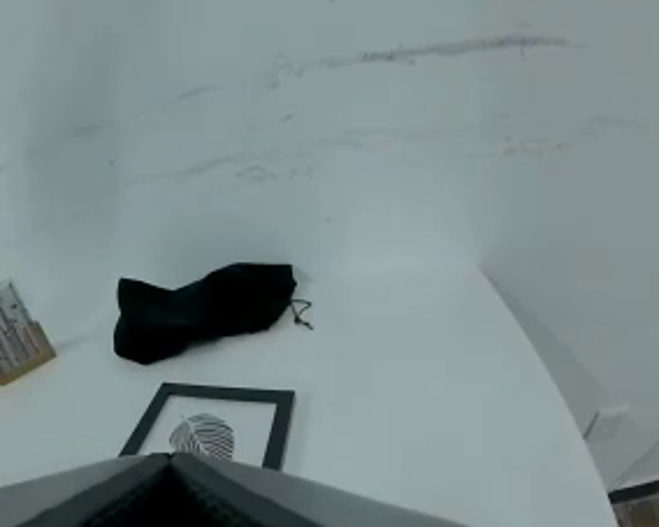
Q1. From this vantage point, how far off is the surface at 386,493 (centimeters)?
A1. 27.0 centimeters.

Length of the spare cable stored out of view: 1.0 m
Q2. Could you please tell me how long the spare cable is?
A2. 1.0 m

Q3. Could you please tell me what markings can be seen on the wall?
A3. The wall has dark scuffs and smudged streaks on it.

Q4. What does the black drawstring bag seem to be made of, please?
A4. Soft fabric

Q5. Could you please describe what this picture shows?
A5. A black drawstring pouch and a dark-framed leaf print lie on a white surface beside a scuffed pale wall, with part of a brown-edged object at the left.

